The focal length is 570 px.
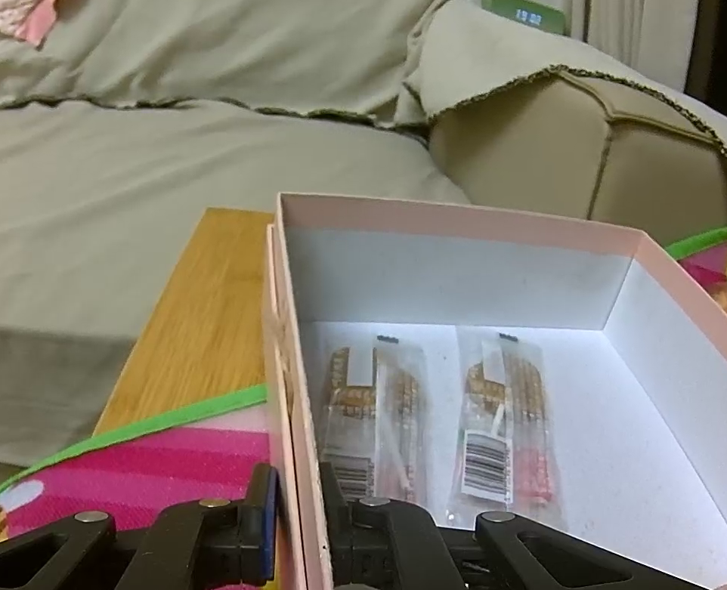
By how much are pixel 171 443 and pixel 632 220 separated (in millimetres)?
370

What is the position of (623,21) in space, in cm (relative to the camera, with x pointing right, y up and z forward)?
(41.0, 42.1, 73.1)

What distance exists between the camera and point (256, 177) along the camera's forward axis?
0.615 m

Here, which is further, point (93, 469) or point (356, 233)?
point (356, 233)

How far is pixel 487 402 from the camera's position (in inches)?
9.34

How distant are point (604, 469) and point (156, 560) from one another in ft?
0.637

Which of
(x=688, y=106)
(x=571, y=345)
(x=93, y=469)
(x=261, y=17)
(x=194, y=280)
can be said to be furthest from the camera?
(x=261, y=17)

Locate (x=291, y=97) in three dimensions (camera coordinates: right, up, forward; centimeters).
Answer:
(-11.3, 33.0, 89.9)

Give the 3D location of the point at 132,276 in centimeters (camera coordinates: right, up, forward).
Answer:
(-19.0, 1.8, 44.2)

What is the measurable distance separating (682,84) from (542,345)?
0.651 meters

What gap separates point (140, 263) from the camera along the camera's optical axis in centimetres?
45.6

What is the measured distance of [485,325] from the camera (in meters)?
0.283

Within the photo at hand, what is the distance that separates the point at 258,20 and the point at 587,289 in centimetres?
77.4

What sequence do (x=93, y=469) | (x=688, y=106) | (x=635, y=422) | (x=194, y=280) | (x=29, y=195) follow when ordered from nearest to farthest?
(x=93, y=469) < (x=635, y=422) < (x=194, y=280) < (x=688, y=106) < (x=29, y=195)

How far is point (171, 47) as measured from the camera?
84.1cm

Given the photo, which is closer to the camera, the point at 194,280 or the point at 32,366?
the point at 194,280

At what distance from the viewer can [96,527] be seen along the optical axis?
8.0 cm

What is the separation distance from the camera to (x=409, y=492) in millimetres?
192

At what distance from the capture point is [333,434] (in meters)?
0.212

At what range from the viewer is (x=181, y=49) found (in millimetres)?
845

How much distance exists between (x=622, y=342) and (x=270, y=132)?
1.957 feet

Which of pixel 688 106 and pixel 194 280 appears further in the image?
pixel 688 106

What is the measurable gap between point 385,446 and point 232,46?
2.714 ft
